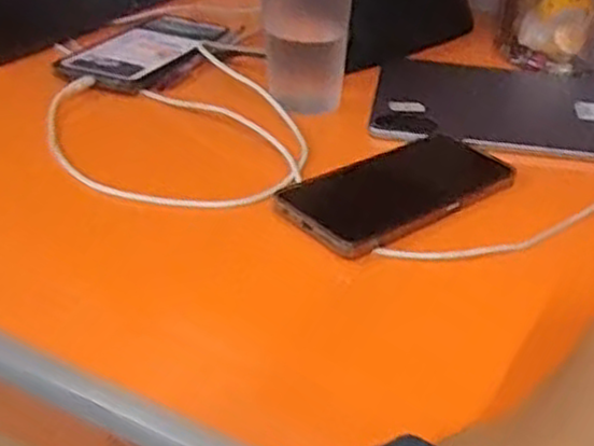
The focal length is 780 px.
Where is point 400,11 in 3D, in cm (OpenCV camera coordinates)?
(10.8, -21.8, 80.7)

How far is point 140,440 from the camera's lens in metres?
0.397

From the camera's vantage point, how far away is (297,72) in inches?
25.13

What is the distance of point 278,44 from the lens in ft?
2.055

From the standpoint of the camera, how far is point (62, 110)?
63.2 centimetres

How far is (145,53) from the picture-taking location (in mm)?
713

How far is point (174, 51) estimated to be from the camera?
728 mm

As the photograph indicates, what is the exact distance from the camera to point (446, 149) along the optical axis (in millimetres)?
657

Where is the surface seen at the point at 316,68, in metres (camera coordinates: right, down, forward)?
(0.018, -0.125, 0.644)

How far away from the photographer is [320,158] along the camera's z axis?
0.625 m

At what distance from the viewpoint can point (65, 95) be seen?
64.0 cm

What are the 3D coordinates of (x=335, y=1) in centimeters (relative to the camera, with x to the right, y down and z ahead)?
(3.1, -17.1, 61.4)
